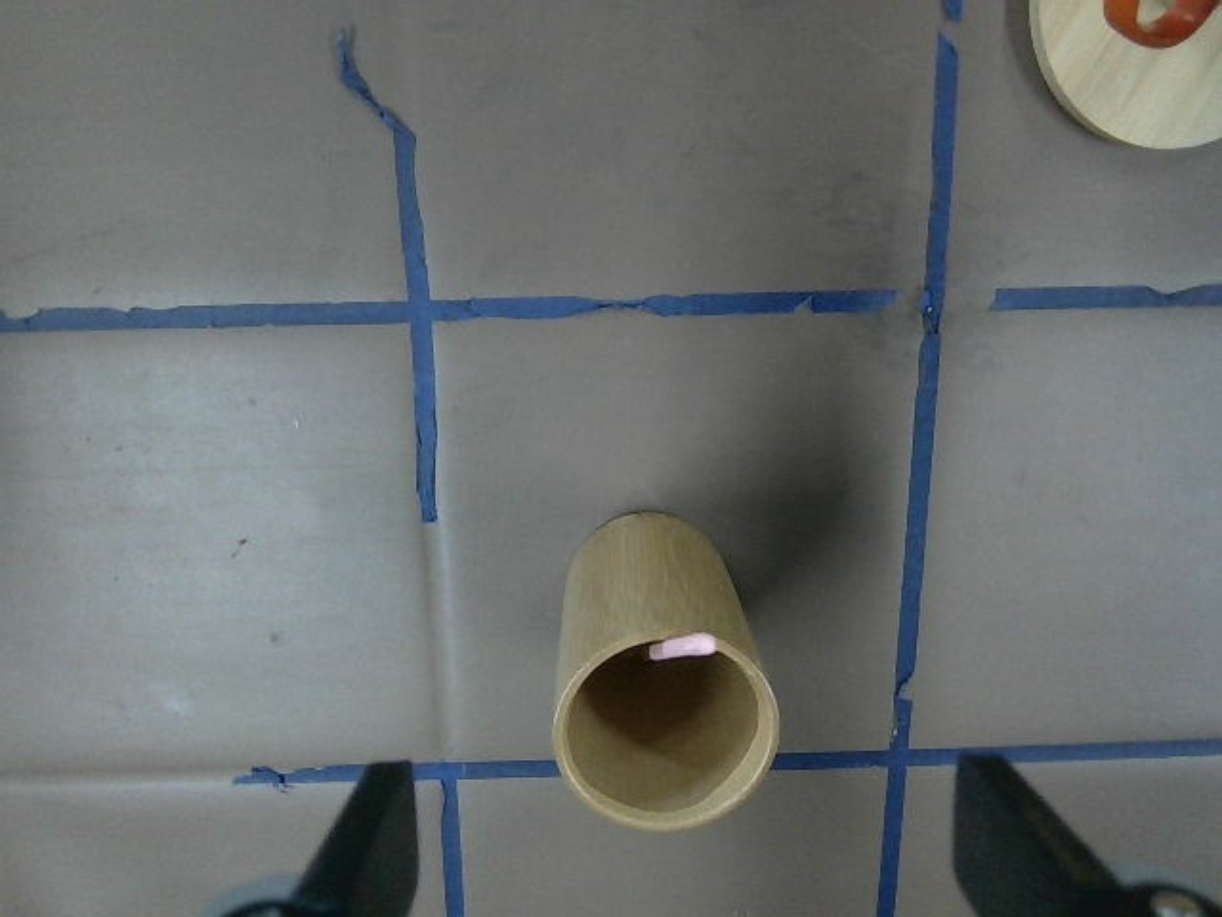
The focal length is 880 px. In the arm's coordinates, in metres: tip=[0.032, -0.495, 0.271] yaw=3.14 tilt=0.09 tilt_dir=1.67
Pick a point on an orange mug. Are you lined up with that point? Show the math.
Orange mug: pixel (1159, 33)
Spot straight below the gripper: (636, 476)
Gap right in the picture ≈ 0.168 m
Gap up in the picture ≈ 0.167 m
Picture right, in the arm's axes = (cos(yaw), sin(yaw)) = (cos(3.14), sin(3.14)) = (-1.000, 0.002)
Picture up, in the arm's axes = (-sin(yaw), cos(yaw)) = (-0.002, -1.000)
Move = gap right × picture right + gap up × picture up = 0.168 × (-1.000, 0.002) + 0.167 × (-0.002, -1.000) = (-0.168, -0.167) m
Target = tip + move = (0.032, -0.495) + (-0.168, -0.167) = (-0.136, -0.662) m
Length of the move = √((-0.168)² + (-0.167)²) = 0.237 m
Lined up (within 0.02 m)? 0.237 ≥ 0.02, so no
